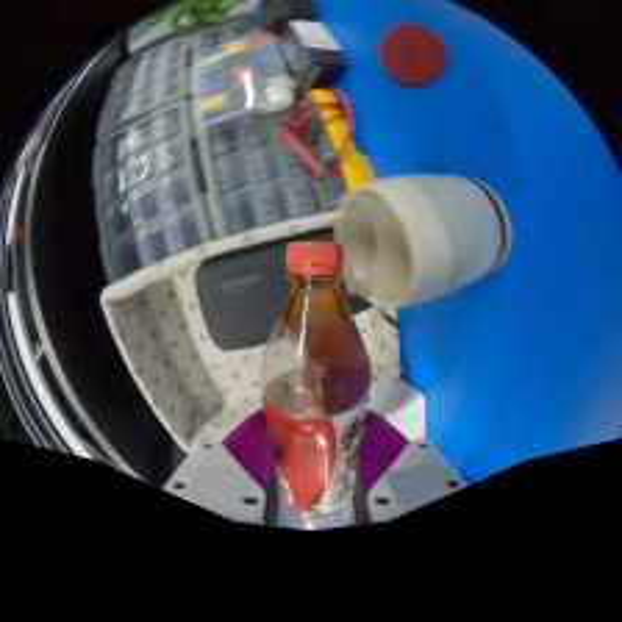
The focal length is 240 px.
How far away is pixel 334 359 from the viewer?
0.305ft

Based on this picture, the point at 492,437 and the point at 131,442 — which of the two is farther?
the point at 131,442

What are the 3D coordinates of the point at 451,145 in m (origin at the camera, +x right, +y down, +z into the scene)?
(0.113, -0.133, 0.136)

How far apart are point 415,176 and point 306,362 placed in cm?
12.0

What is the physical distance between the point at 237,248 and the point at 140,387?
0.671ft

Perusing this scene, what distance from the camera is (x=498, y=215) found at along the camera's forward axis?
11.4 cm

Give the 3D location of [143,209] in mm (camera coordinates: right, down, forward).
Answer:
(-240, -141, 257)

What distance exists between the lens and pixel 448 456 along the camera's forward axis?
267 millimetres

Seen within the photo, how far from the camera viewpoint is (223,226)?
11.75 inches

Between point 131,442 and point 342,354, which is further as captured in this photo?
point 131,442

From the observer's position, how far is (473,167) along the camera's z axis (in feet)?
0.423

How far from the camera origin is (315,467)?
0.100m

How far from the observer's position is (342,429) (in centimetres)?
9.5

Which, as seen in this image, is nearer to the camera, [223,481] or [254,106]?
[223,481]

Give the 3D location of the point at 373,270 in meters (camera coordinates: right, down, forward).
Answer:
(0.042, -0.027, 0.163)

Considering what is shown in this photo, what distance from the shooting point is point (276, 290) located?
255mm

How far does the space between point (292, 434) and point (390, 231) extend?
13.1cm

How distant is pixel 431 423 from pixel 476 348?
0.173m

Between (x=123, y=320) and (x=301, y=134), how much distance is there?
0.328 meters

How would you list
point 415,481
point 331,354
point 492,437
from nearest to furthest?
point 415,481, point 331,354, point 492,437

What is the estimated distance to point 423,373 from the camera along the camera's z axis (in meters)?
0.298

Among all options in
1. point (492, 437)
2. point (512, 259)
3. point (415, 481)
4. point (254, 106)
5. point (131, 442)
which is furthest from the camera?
point (131, 442)

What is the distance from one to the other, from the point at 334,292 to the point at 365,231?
0.267 feet
